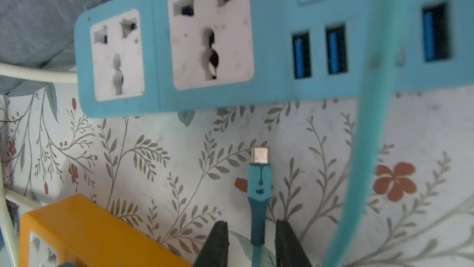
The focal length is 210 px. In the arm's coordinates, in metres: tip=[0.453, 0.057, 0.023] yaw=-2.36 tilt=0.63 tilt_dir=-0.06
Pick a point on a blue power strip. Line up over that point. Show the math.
Blue power strip: pixel (278, 93)
Where the gripper would land: (257, 230)
Offset right in the picture ≈ 0.020 m
Offset up in the picture ≈ 0.058 m
Picture right, in the arm's axes = (cos(yaw), sin(yaw)) = (cos(-2.36), sin(-2.36)) = (-0.710, -0.704)
Picture up, in the arm's axes = (-sin(yaw), cos(yaw)) = (0.704, -0.710)
Move = offset right · picture right + offset up · picture up = 0.020 · (-0.710, -0.704) + 0.058 · (0.704, -0.710) = (0.027, -0.055) m
Goal = tip + move = (0.453, 0.057) + (0.027, -0.055) = (0.480, 0.002) m
Length of the move = √(0.027² + (-0.055)²) = 0.061 m
Lined up already (within 0.02 m)? 0.061 ≥ 0.02, so no
